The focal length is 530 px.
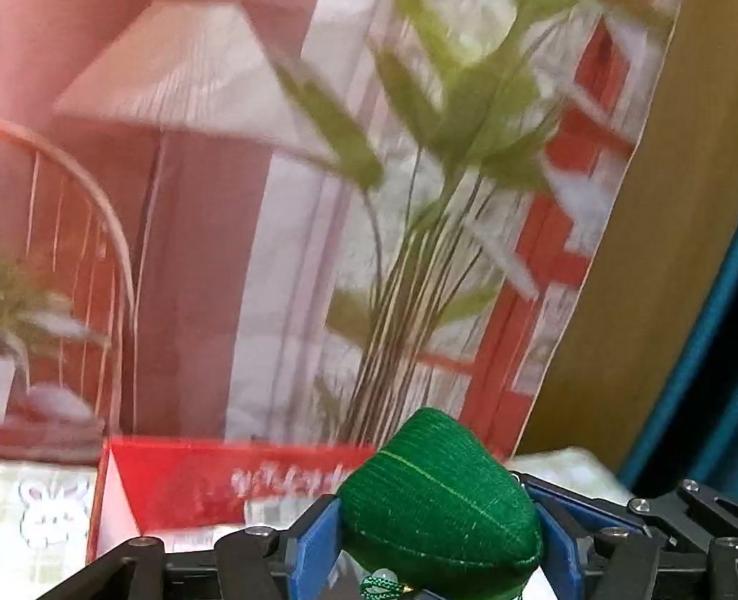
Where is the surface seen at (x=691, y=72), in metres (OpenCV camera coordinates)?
(0.400, -0.316, 0.550)

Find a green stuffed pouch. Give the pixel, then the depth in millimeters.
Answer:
(438, 506), 123 millimeters

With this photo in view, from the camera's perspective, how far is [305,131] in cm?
49.1

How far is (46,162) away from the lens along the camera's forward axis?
0.44m

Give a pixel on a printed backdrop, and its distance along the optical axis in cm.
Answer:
(197, 187), 48.9 cm

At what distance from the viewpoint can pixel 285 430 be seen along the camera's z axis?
61.7cm

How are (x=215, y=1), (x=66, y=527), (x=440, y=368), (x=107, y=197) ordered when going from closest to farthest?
(x=66, y=527)
(x=215, y=1)
(x=107, y=197)
(x=440, y=368)

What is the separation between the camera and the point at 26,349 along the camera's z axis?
0.50 metres

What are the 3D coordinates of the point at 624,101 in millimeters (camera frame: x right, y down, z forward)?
(283, -240, 531)

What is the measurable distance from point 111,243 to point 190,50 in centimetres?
20.1

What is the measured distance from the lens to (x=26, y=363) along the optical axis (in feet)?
1.66

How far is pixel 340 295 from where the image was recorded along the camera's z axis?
1.853 ft

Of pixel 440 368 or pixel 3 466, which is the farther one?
pixel 440 368

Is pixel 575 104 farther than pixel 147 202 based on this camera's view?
Yes

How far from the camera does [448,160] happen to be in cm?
52.9

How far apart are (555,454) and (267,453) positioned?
0.48 m

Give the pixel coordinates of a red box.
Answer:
(197, 478)

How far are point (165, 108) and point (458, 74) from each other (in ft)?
0.93

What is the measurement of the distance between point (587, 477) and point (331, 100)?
0.56 meters

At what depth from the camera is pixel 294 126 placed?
487 mm
